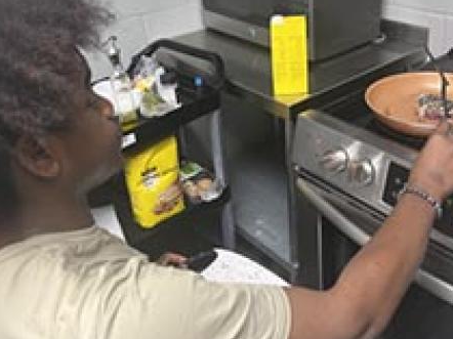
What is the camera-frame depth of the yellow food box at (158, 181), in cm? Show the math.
Opposite edges: (149, 145), (158, 224)
Physical size across the line of sight ≈ 16.7 cm
Size in pixels = √((158 − 149)² + (224 − 145)²) = 80 px
Focal length ≈ 580 px
Depth = focal length × physical size / size in pixels = 580 × 16.7 / 80 = 121.1 cm
